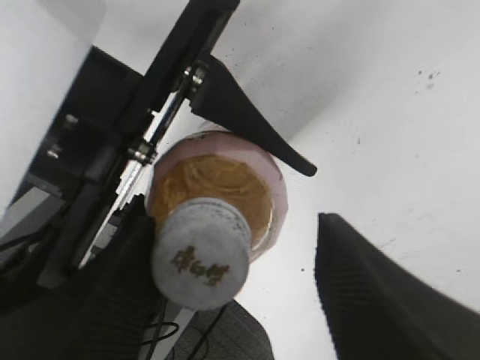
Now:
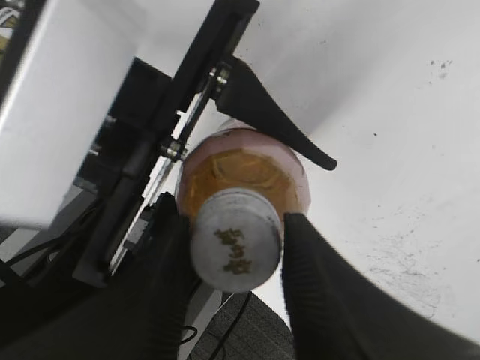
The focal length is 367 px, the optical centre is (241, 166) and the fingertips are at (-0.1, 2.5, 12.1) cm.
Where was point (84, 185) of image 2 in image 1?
[47, 188]
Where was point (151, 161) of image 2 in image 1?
[118, 164]
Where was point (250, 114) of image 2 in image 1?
[225, 117]
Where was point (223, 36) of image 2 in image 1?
[201, 33]
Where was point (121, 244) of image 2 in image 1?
[89, 249]
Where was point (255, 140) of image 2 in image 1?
[231, 145]
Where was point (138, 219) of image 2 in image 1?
[107, 224]
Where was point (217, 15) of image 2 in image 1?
[193, 11]
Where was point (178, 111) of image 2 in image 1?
[151, 110]
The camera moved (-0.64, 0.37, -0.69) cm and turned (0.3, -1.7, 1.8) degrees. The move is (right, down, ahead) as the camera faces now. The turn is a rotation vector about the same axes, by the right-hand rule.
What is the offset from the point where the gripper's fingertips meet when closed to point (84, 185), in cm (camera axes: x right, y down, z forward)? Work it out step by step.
Same point in image 1: (47, 188)
Lens distortion: small
Corrected for the turn = (47, 188) rotated by (-0.3, 1.7, -1.8) degrees = (61, 195)
Disparity in x = 61 - 84 = -23 px
Pixels from centre = 61 - 241 = -180 px
Depth = (focal length * move right - pixels from centre * move ahead) / disparity = (367 * (-0.64) - (-180) * (-0.69)) / (-23) = (-234.88 - 124.2) / (-23) = -359.08 / (-23) = 15.6 cm
Right of the camera = (x - centre x) * depth / focal length = (84 - 241) * 15.6 / 367 = -6.7 cm
Down from the camera = (y - centre y) * depth / focal length = (185 - 166) * 15.6 / 367 = 0.8 cm
Offset = (right, down, depth) - fingertips = (-6.7, 0.8, 15.6) - (-0.1, 2.5, 12.1) = (-6.6, -1.7, 3.5) cm
Would the fingertips close on that exact spot? no
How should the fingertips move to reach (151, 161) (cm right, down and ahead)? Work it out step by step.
Same point in image 1: (118, 164)
Lens distortion: small
Corrected for the turn = (118, 164) rotated by (-0.3, 1.7, -1.8) degrees = (130, 170)
Disparity in x = 130 - 151 = -21 px
Pixels from centre = 130 - 241 = -111 px
Depth = (focal length * move right - pixels from centre * move ahead) / disparity = (367 * (-0.64) - (-111) * (-0.69)) / (-21) = (-234.88 - 76.59) / (-21) = -311.47 / (-21) = 14.8 cm
Right of the camera = (x - centre x) * depth / focal length = (151 - 241) * 14.8 / 367 = -3.6 cm
Down from the camera = (y - centre y) * depth / focal length = (161 - 166) * 14.8 / 367 = -0.2 cm
Offset = (right, down, depth) - fingertips = (-3.6, -0.2, 14.8) - (-0.1, 2.5, 12.1) = (-3.5, -2.7, 2.7) cm
Would the fingertips close on that exact spot? no
